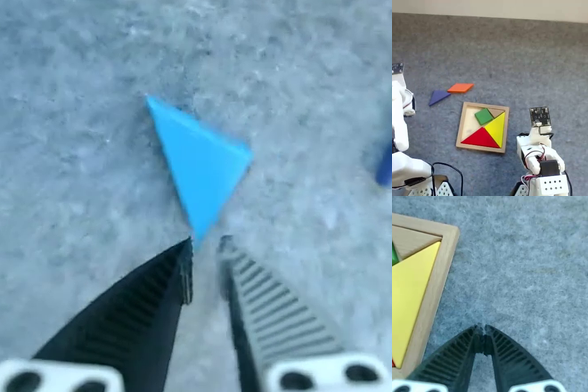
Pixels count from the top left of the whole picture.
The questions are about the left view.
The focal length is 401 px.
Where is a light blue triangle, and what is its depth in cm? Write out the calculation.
Position in the image: (200, 164)
Endpoints: (170, 170), (244, 145)
Size in pixels = sqrt((244 - 170)^2 + (170 - 145)^2) = 78 px
Physical size: about 2.4 cm
Depth = focal length * physical size / size in pixels = 401 * 2.4 / 78 = 12.3 cm
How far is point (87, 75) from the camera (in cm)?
11.8
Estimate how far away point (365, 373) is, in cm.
7.6
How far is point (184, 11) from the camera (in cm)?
11.1
